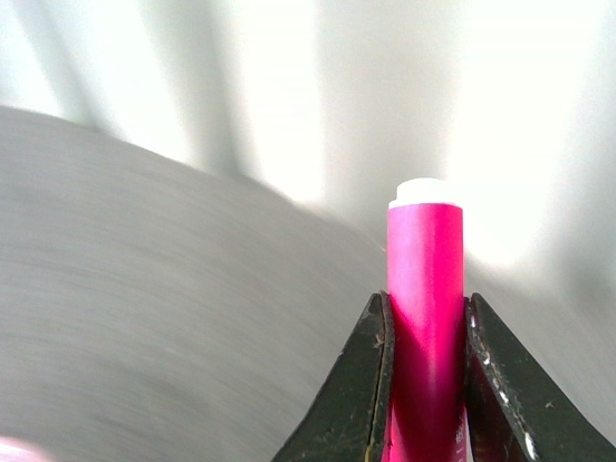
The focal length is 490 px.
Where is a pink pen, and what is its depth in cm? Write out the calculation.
Pixel: (425, 215)
Edge pixels: (394, 320), (462, 320)
Size in the image = 462 − 394 = 68 px
Physical size ≈ 1.2 cm
Depth = focal length × physical size / size in the image = 490 × 1.2 / 68 = 8.6 cm
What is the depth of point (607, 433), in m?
0.267
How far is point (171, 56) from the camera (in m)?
0.391
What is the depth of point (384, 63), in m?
0.329
